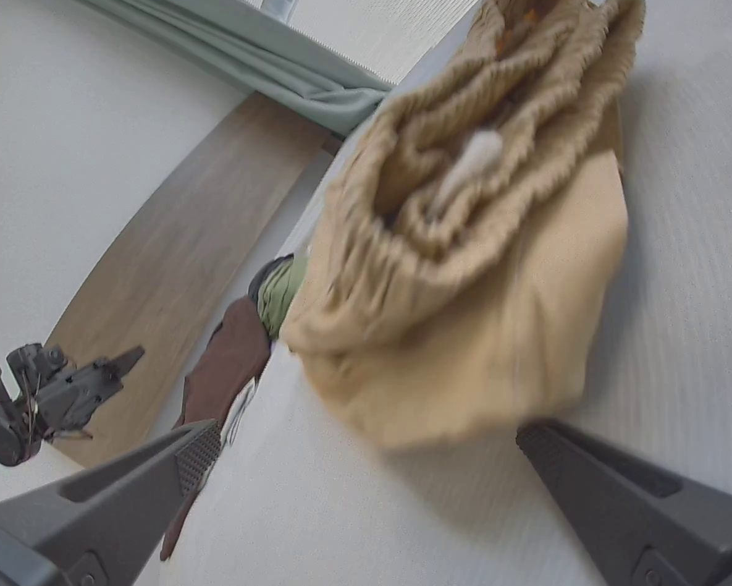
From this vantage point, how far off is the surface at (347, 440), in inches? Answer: approximately 5.9 inches
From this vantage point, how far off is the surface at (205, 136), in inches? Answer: approximately 41.8 inches
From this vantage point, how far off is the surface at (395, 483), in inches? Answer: approximately 4.2 inches
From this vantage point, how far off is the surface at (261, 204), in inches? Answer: approximately 42.6 inches
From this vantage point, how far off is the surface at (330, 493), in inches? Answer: approximately 5.4 inches
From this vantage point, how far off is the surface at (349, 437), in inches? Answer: approximately 5.9 inches
